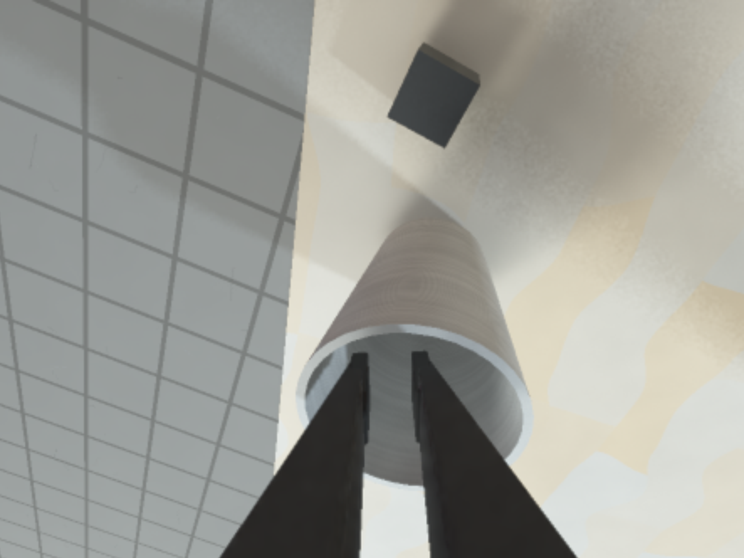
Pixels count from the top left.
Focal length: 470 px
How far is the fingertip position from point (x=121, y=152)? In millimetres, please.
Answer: 166 mm.
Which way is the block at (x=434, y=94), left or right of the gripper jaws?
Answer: Right.
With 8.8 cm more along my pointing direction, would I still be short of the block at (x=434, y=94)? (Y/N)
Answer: N.
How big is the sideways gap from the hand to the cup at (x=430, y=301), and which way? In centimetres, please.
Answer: 1.2 cm to the right.
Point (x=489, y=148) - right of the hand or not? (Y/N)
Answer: Y.
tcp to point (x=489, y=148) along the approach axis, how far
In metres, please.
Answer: 0.062 m.
